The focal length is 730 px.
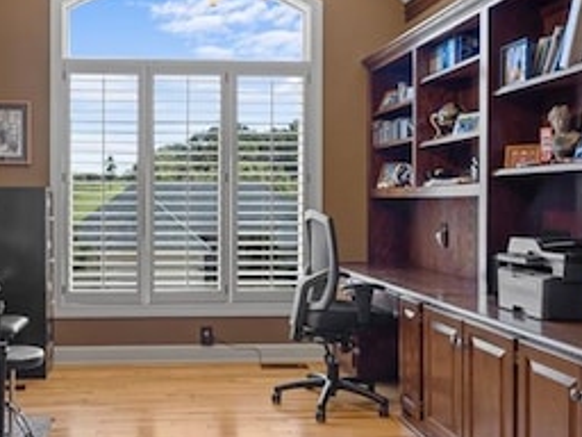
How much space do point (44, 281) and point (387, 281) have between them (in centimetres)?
214

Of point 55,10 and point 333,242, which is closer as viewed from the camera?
point 333,242

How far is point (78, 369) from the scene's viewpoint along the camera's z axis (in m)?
5.13

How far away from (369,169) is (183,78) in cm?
158

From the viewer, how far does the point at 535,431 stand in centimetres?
292

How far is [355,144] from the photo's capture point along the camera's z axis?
18.9 feet

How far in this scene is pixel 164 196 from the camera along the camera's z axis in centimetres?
546

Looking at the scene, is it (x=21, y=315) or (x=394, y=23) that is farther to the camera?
(x=394, y=23)

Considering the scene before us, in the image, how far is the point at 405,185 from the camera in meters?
5.34

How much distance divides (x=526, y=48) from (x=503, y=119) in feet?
1.19

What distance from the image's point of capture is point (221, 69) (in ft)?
18.1

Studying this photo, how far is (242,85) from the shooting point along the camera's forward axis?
5573 mm

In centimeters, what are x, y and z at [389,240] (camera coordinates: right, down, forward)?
(71, 16, 575)

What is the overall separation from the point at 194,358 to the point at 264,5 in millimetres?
2737

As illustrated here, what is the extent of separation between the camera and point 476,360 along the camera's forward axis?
3.39 meters

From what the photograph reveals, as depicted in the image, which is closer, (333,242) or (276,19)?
(333,242)

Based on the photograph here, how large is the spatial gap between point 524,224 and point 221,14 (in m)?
2.82

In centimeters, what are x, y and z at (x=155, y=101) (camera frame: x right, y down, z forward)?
(-103, -89, 544)

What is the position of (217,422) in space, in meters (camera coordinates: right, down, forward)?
(-0.43, 1.13, 4.10)

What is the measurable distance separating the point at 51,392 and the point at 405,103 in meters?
3.07

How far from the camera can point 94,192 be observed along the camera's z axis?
17.5 ft
